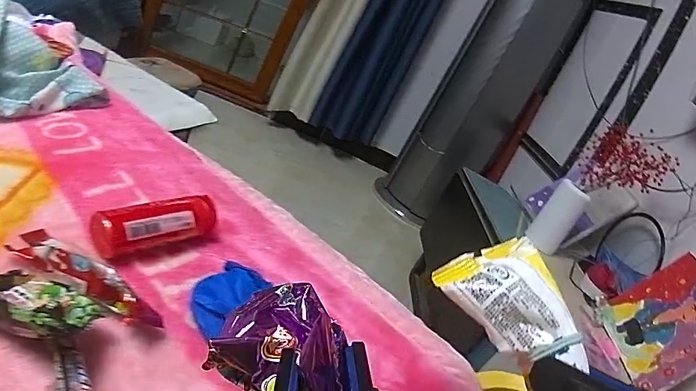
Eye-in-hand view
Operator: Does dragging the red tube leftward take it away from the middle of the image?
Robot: Yes.
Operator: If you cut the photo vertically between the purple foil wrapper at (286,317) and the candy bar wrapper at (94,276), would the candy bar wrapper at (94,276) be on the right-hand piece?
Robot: No.
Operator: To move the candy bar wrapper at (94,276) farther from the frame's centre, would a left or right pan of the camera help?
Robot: Right.
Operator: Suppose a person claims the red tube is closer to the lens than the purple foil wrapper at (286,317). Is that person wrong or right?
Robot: Wrong.
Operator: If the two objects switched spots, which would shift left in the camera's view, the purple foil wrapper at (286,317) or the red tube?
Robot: The purple foil wrapper.
